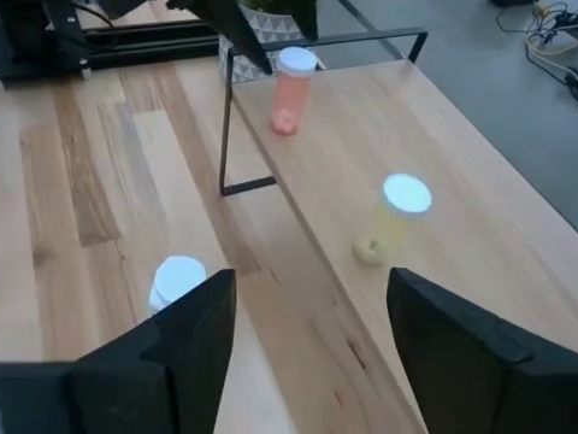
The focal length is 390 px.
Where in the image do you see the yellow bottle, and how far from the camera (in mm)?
(393, 217), 217 mm

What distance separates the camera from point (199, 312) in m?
0.076

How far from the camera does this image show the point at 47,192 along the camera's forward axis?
0.419 m

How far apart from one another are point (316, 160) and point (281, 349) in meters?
0.177

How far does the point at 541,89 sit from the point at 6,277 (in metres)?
2.736

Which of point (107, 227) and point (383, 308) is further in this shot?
point (107, 227)

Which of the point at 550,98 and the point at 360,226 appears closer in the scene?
the point at 360,226

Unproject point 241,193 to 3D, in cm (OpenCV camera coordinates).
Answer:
(-5.6, -2.8, 46.3)

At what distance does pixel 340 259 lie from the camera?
10.03 inches

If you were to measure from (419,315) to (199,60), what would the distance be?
0.609 metres

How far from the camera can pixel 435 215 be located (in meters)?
0.291

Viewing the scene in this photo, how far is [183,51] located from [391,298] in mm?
591

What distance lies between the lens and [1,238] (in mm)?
378

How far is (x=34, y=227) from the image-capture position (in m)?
0.392

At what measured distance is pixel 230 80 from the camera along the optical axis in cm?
34.3

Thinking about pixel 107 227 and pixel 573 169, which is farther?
pixel 573 169

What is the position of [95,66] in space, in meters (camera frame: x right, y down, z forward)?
(-0.273, -0.212, 0.548)

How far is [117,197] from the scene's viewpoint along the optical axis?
431mm
